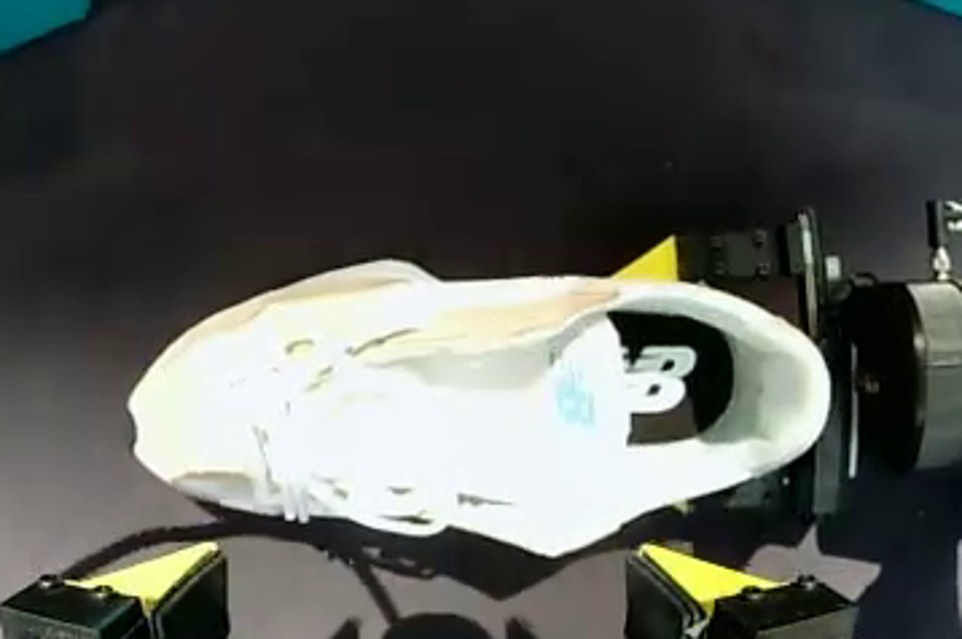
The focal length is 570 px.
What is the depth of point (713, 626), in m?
0.074
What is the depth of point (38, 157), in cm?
26.6
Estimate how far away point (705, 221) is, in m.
0.273
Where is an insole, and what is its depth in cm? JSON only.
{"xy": [678, 355], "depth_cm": 23.1}
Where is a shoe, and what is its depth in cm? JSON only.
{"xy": [528, 414], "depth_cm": 18.6}
